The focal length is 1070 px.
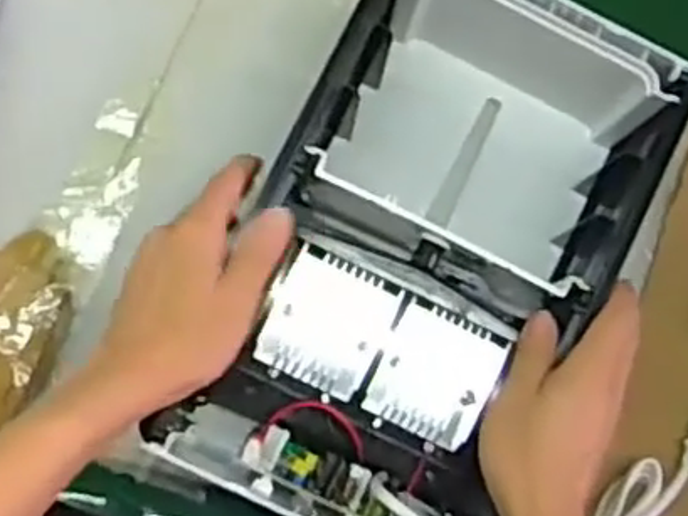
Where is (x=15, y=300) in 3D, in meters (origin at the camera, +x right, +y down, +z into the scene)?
(-0.213, 0.028, 0.722)

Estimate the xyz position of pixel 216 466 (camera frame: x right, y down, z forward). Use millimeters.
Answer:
(-81, 136, 700)

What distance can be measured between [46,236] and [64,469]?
0.822 feet

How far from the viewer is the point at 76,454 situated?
53.5 cm

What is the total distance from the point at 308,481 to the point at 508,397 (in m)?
0.139

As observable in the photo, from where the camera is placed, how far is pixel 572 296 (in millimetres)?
627

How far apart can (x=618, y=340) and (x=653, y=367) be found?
0.554 feet

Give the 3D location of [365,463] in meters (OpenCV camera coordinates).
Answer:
(0.015, 0.127, 0.659)

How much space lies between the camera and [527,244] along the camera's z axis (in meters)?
0.754

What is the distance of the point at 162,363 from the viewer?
564 millimetres

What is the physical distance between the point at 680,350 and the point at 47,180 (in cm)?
46.2

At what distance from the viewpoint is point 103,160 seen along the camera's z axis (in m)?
0.759

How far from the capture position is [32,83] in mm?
755

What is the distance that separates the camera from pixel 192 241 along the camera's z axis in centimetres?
58.5

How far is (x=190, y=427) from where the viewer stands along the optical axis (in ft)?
2.375

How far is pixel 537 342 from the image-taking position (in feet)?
2.025
